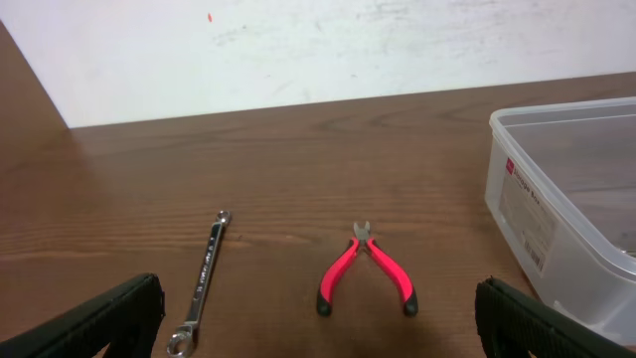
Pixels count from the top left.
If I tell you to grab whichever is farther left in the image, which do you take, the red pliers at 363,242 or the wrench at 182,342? The wrench
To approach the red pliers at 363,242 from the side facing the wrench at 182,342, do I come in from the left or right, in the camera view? Left
